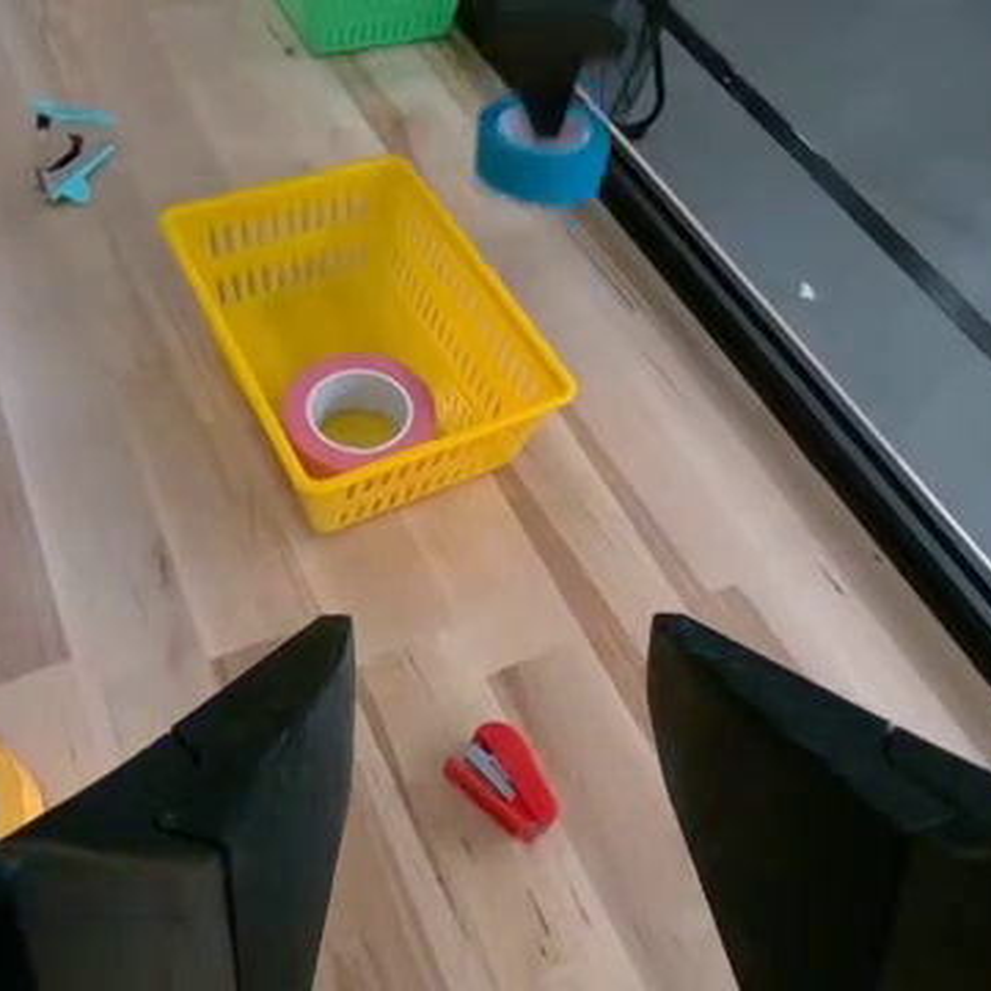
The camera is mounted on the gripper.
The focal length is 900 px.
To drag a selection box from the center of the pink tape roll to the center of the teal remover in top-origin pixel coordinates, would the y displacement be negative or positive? negative
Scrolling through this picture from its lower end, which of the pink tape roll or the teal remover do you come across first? the pink tape roll
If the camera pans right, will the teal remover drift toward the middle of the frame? no
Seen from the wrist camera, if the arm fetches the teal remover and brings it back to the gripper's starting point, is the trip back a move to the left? no
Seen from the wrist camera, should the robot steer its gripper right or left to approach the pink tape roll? left
